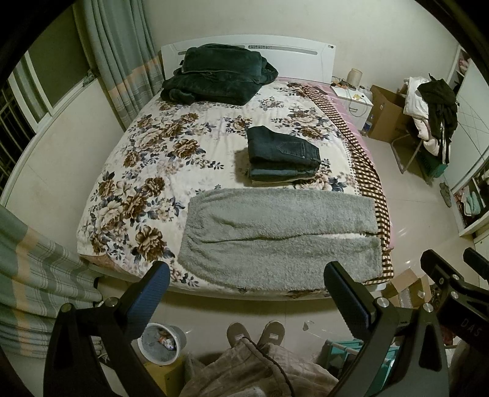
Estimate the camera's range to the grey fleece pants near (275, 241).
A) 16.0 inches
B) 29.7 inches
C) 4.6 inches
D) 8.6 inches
B) 29.7 inches
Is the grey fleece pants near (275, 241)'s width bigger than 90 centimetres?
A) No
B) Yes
A) No
